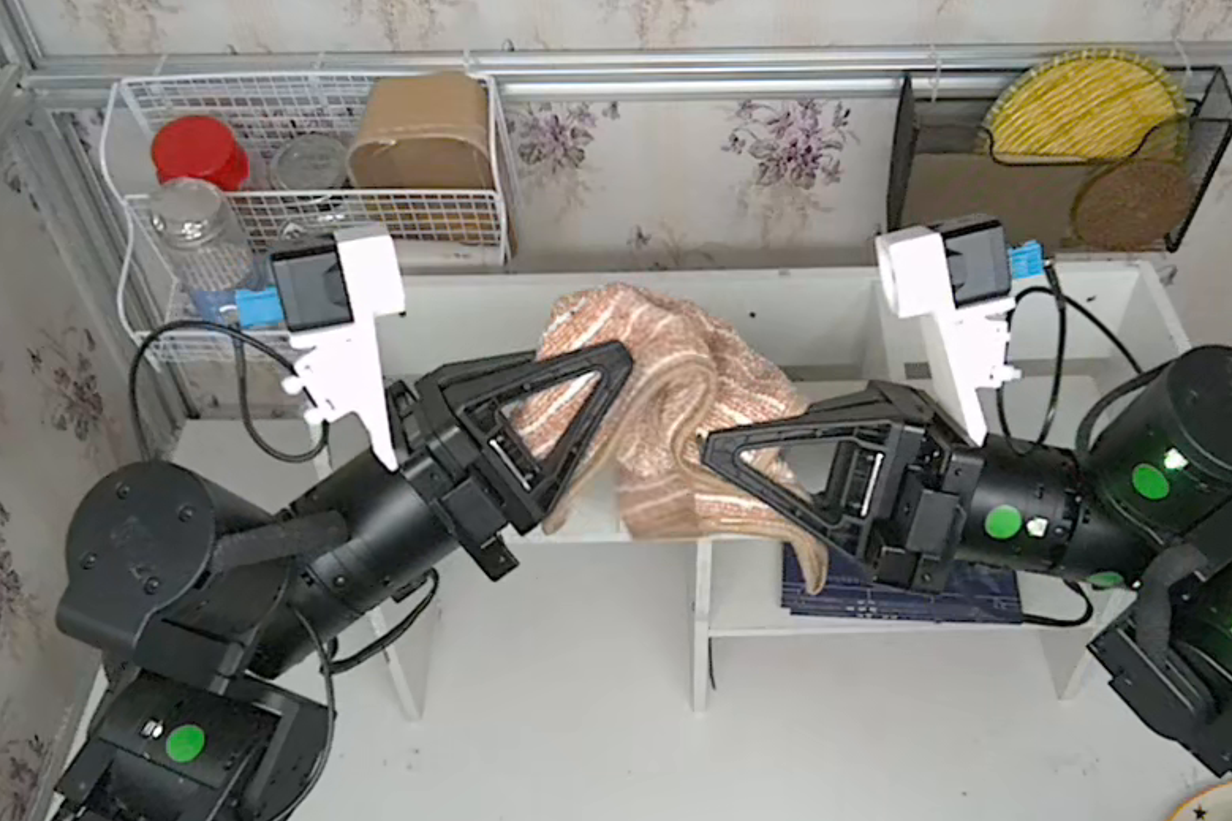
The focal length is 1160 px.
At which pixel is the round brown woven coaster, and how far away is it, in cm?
(1126, 204), 99.1 cm
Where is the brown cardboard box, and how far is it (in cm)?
(434, 132), 88.4 cm
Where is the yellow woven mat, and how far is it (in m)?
(1068, 111), 0.967 m
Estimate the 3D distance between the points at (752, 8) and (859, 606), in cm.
50.5
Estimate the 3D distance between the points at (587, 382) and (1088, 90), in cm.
66.1
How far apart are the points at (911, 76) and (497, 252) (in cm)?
36.8
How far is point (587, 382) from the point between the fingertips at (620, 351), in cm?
2.1
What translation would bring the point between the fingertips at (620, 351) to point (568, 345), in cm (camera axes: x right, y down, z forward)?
-2.1, -0.1, -1.0
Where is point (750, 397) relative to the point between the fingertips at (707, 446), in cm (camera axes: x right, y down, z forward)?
1.8, -2.1, -0.1
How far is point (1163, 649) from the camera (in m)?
0.469
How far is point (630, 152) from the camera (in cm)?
106.2
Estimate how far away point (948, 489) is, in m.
0.449
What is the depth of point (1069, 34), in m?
0.980
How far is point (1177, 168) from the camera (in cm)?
97.4
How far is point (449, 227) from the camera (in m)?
0.968
